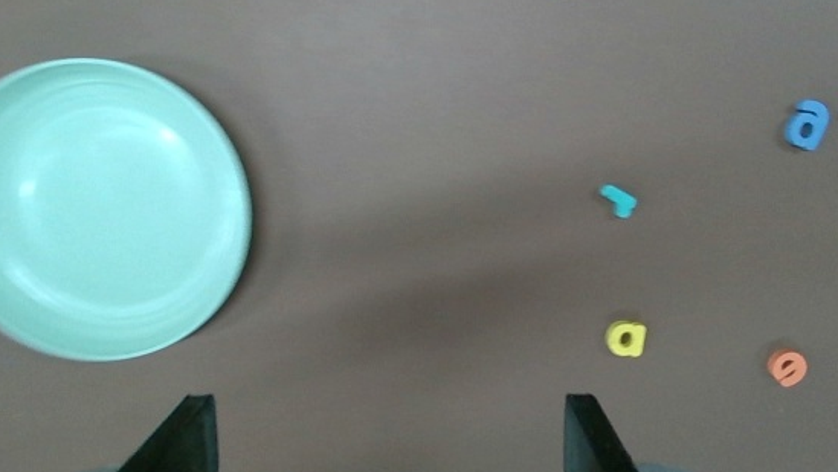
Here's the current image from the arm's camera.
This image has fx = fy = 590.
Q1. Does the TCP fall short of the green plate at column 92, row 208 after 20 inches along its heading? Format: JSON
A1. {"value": false}

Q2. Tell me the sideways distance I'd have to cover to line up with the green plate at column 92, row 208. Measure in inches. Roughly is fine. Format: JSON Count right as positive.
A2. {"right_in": -9}

